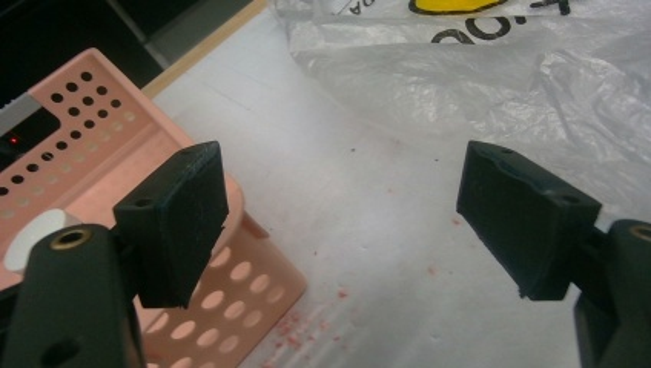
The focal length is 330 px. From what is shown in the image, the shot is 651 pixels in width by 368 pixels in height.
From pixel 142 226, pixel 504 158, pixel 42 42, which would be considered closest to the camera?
pixel 142 226

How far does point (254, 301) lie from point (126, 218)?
9.1 centimetres

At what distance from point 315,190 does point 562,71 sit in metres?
0.168

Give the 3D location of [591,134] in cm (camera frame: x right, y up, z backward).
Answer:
(13.8, 2.6, -17.2)

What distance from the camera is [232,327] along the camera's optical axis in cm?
14.6

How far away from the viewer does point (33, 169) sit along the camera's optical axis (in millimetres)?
298

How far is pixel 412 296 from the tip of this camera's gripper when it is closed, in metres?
0.084

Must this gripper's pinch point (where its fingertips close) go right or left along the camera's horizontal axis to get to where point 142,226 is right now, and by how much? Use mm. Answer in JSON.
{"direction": "left", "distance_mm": 43}

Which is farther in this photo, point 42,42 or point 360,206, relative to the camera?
point 42,42

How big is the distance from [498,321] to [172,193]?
0.137 meters

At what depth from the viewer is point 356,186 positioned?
206mm

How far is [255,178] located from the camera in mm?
242

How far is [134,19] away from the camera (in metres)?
1.362

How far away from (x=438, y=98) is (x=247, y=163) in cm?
14.5

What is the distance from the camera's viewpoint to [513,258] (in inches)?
3.34

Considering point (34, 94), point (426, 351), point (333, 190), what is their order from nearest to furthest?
point (426, 351) → point (333, 190) → point (34, 94)

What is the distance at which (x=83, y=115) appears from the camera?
30.0 centimetres

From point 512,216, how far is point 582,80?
16.4 centimetres

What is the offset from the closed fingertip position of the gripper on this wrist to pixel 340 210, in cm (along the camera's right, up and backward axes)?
(0.4, -2.0, -9.2)

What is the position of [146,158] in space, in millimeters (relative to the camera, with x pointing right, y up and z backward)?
(-165, 24, -305)

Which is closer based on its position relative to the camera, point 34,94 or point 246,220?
point 246,220

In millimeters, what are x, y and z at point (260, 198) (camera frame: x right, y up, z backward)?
(-45, -10, -229)

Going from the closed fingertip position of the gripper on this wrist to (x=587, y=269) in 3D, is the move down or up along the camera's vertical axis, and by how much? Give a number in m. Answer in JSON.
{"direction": "down", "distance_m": 0.022}

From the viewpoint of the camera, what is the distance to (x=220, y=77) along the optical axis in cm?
35.3

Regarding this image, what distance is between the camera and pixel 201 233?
3.41 inches

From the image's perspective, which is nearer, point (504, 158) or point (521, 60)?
point (504, 158)

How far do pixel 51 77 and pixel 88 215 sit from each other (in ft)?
0.394
